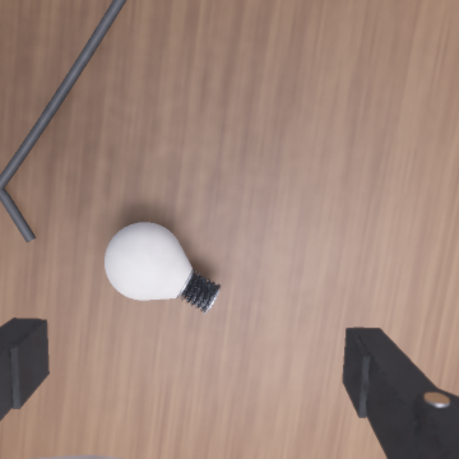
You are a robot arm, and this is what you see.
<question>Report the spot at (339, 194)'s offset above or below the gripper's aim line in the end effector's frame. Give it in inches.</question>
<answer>up: 1.4 inches</answer>
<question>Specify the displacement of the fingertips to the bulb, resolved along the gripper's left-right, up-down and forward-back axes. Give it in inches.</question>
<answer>left: 1.0 inches, up: 0.2 inches, forward: 3.0 inches</answer>
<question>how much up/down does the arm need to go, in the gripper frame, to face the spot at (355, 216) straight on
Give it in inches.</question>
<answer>up: 1.0 inches</answer>
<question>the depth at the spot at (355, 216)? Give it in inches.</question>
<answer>9.7 inches</answer>
